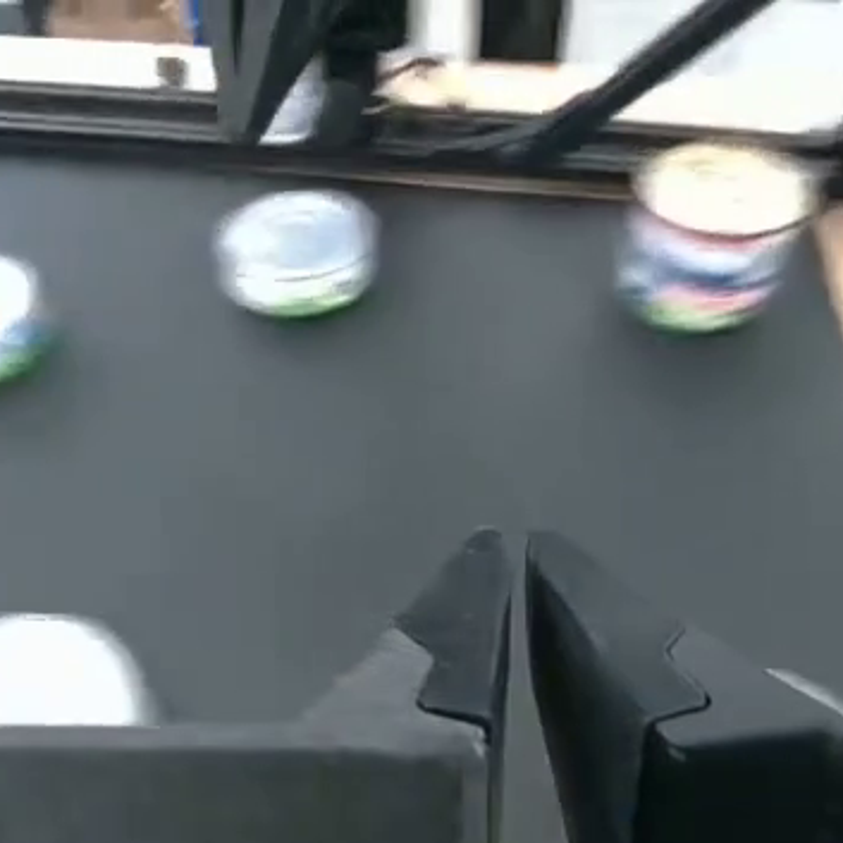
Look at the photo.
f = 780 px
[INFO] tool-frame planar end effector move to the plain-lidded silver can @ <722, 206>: 15 centimeters right, 3 centimeters up
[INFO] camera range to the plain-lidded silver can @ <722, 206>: 42 centimeters
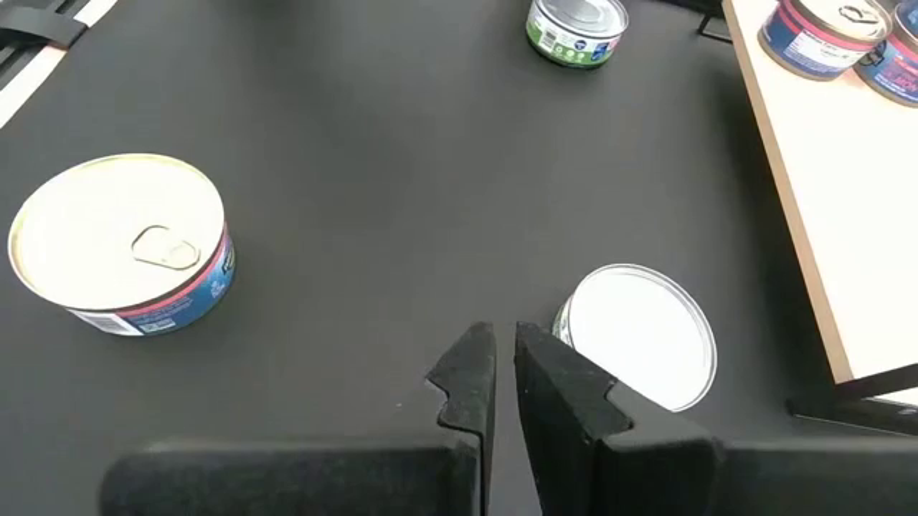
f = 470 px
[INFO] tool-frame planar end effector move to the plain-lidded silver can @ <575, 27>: 8 centimeters right, 10 centimeters up
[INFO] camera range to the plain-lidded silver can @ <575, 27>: 38 centimeters
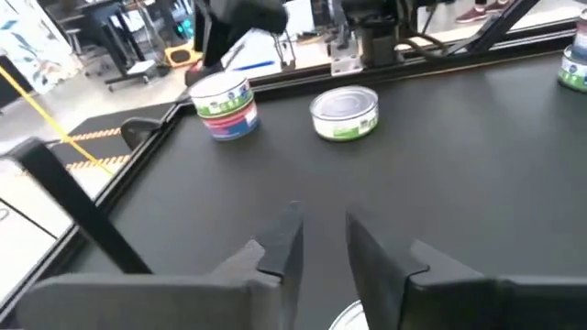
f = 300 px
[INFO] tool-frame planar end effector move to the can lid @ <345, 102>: 5 centimeters right, 0 centimeters up
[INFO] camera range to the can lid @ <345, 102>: 38 centimeters
